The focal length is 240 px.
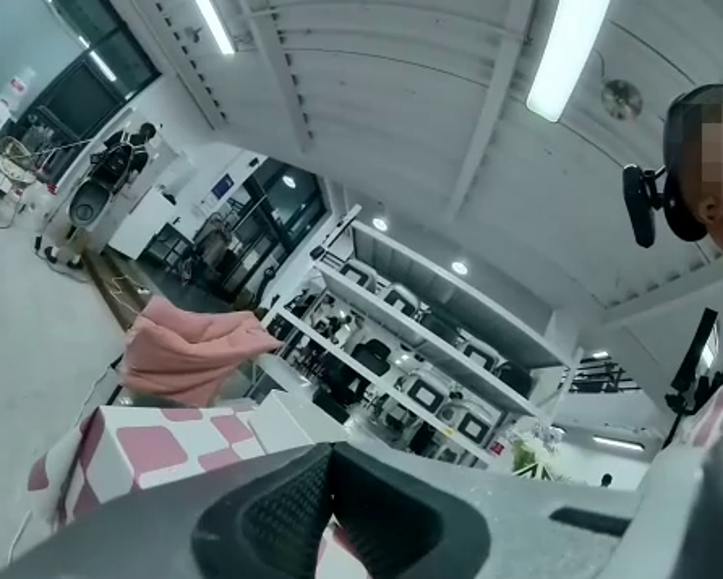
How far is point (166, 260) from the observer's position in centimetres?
374.5

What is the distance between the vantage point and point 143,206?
264.1cm

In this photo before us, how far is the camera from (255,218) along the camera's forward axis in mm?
5647

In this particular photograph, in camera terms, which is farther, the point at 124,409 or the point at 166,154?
the point at 166,154

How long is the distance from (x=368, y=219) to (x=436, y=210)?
5624 mm

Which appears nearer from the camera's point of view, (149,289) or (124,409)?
(124,409)

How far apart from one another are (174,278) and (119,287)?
2315 mm

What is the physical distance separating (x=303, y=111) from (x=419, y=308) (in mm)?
2589

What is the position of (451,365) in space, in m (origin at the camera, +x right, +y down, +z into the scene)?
(0.689, 0.558, 1.761)

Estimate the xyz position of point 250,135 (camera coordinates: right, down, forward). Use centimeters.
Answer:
(-162.7, -245.1, 330.6)

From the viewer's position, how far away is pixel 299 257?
7252 millimetres

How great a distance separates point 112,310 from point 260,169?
4.63 m

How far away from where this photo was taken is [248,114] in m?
3.03

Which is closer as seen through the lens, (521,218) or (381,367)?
(521,218)

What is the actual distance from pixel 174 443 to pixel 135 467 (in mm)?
80

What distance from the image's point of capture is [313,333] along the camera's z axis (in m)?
1.62

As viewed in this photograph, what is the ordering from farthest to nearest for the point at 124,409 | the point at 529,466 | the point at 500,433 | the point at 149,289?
the point at 149,289 > the point at 500,433 > the point at 529,466 > the point at 124,409

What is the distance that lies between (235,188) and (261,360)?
4414 millimetres

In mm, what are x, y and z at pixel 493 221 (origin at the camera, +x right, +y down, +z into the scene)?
(1366, -720, 2433)

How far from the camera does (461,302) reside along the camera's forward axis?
186.9 centimetres

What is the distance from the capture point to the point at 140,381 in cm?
86.6

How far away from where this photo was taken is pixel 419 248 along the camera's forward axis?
7.27 meters

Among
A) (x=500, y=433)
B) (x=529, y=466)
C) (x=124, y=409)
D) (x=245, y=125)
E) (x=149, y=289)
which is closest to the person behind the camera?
(x=124, y=409)
